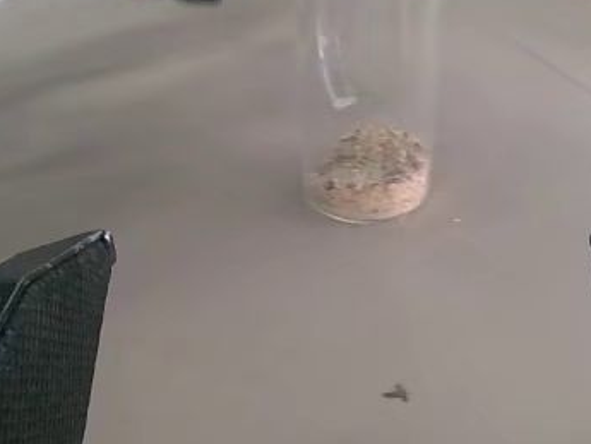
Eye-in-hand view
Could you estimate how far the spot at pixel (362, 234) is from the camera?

about 11.5 inches

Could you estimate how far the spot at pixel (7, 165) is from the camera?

about 13.8 inches

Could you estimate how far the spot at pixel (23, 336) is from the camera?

about 2.7 inches

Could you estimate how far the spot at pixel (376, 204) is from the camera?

about 11.8 inches

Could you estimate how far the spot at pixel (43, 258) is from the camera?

about 3.2 inches

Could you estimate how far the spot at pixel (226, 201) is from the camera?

about 12.4 inches

